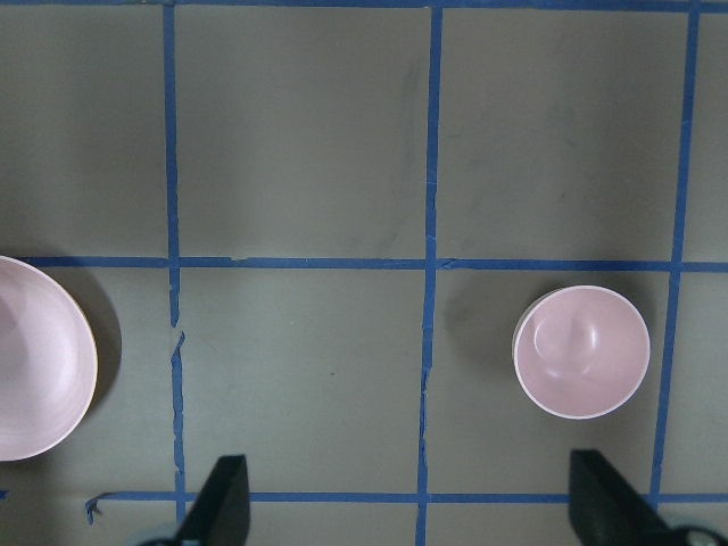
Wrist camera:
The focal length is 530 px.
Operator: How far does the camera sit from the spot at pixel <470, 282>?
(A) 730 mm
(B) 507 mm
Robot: B
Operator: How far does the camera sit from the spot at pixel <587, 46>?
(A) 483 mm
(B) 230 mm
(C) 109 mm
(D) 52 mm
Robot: A
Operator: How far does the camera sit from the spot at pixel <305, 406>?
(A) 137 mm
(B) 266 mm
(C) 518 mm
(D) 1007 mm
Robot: C
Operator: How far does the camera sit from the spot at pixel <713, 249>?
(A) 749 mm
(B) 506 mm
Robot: B
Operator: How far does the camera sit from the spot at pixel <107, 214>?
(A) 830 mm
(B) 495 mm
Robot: B
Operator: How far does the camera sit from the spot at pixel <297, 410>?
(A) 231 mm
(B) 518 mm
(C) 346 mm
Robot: B
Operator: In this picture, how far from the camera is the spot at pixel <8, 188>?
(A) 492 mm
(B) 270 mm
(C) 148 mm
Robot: A
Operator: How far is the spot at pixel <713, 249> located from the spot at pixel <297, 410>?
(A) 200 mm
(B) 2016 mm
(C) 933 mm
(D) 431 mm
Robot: D
